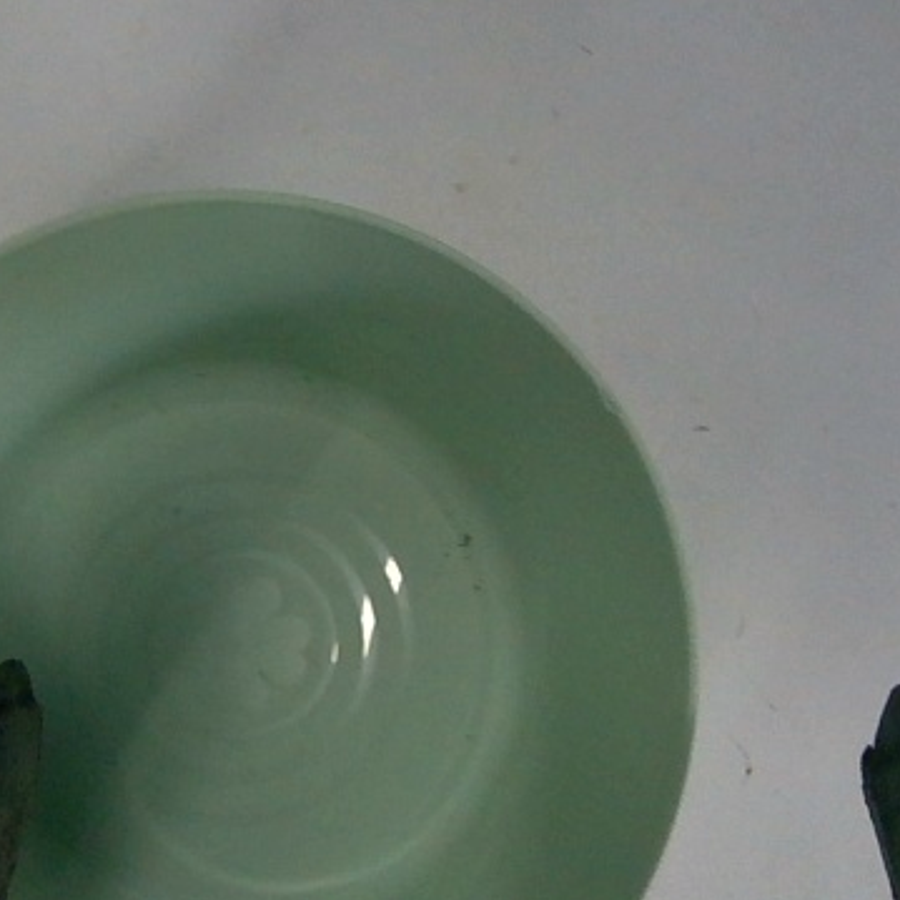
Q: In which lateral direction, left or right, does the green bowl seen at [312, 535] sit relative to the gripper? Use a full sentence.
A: To center on the green bowl seen at [312, 535], the arm must translate left.
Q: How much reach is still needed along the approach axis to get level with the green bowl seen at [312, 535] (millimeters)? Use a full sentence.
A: In the pointing direction, the distance still to close between the jaws and the green bowl seen at [312, 535] is 63 millimeters.
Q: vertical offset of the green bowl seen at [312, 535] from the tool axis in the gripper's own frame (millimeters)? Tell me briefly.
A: Move 22 millimeters down.
